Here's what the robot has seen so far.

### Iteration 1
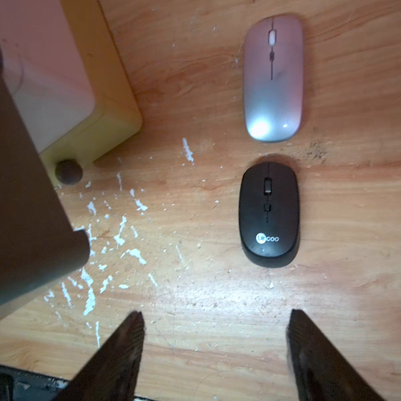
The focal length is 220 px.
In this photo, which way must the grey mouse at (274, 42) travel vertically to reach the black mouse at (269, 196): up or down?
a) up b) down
b

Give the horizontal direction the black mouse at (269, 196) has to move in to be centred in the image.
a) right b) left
b

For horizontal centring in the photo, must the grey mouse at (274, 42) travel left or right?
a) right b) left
b


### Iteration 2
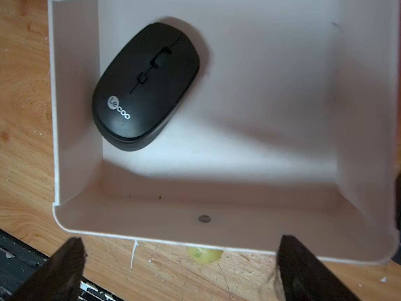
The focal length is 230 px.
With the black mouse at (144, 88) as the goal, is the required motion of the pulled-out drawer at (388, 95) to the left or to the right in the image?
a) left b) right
a

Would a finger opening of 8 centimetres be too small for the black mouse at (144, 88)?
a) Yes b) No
b

